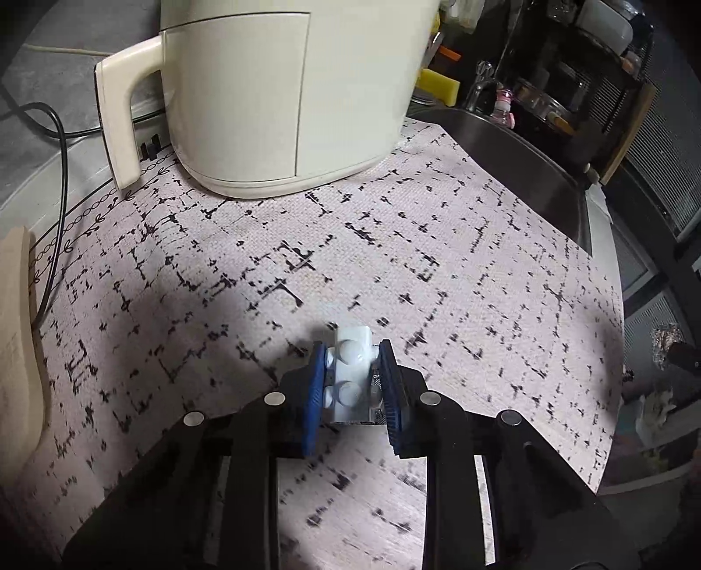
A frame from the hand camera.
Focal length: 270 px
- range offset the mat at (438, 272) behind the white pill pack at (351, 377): 0.077 meters
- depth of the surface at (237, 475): 0.048 meters
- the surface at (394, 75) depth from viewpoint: 0.145 meters
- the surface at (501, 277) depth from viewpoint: 0.190 meters
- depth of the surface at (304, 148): 0.156 meters
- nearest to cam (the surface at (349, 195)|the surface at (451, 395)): the surface at (451, 395)
